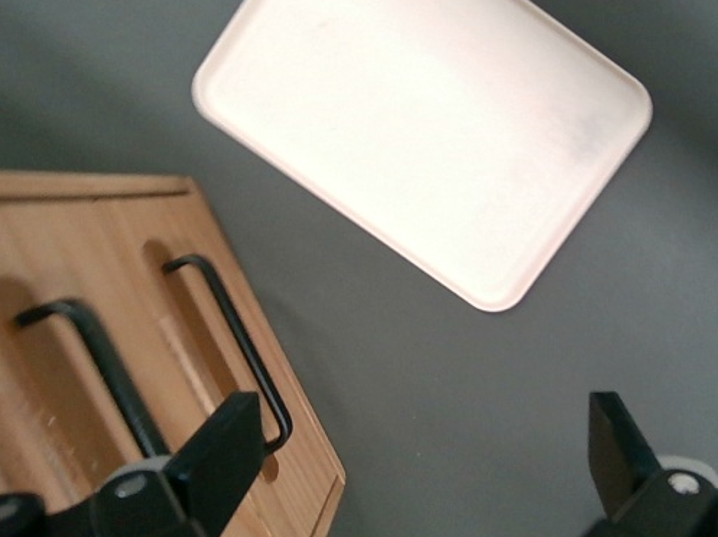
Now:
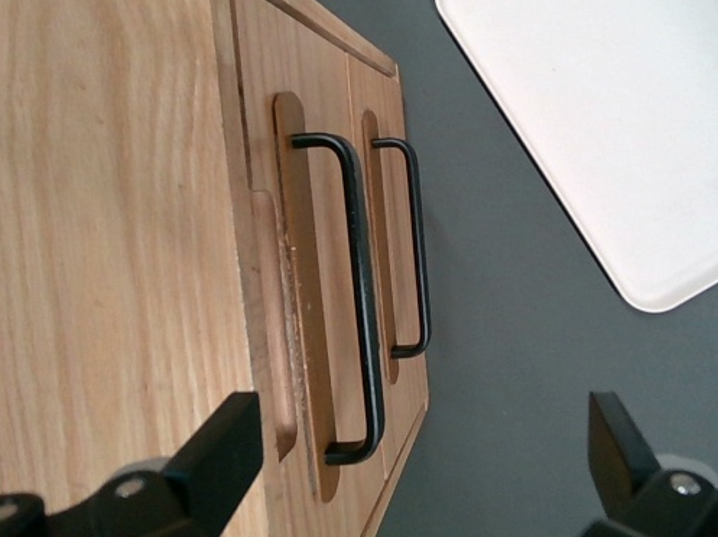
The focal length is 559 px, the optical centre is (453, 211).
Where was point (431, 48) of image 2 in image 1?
[215, 150]
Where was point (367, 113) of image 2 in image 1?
[149, 243]
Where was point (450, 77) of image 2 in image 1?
[243, 170]
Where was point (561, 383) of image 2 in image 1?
[456, 404]
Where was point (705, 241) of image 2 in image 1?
[526, 227]
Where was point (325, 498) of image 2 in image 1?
out of view
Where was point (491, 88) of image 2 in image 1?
[284, 166]
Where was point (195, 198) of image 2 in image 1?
out of view
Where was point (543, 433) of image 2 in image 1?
[461, 456]
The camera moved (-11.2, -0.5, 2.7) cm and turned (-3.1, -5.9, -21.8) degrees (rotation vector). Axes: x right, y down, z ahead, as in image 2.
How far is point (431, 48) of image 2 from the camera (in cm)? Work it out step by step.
Match in image 1: (215, 150)
Lens distortion: small
Corrected for the turn = (215, 150) rotated by (3.1, 5.9, 21.8) degrees = (321, 51)
Shift in x = 321 - 431 = -110 px
Pixels from centre = 321 - 453 = -132 px
Depth = (focal length * move right - pixels from centre * move ahead) / shift = (559 * (-11.2) - (-132) * 2.7) / (-110) = (-6260.8 - (-356.4)) / (-110) = -5904.4 / (-110) = 53.7 cm
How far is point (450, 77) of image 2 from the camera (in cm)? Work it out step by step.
Match in image 1: (243, 170)
Lens distortion: small
Corrected for the turn = (243, 170) rotated by (3.1, 5.9, 21.8) degrees = (338, 79)
Shift in x = 338 - 450 = -112 px
Pixels from centre = 338 - 453 = -115 px
Depth = (focal length * move right - pixels from centre * move ahead) / shift = (559 * (-11.2) - (-115) * 2.7) / (-112) = (-6260.8 - (-310.5)) / (-112) = -5950.3 / (-112) = 53.1 cm
